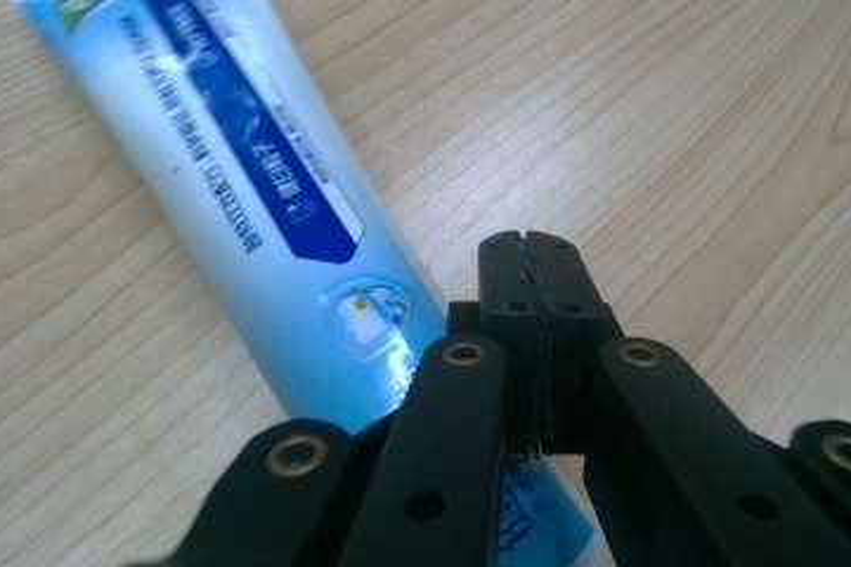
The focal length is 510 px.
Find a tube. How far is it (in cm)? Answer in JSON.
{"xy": [242, 187], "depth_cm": 10.0}
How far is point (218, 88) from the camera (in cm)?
10.6
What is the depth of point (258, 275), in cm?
9.9
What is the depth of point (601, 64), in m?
0.159
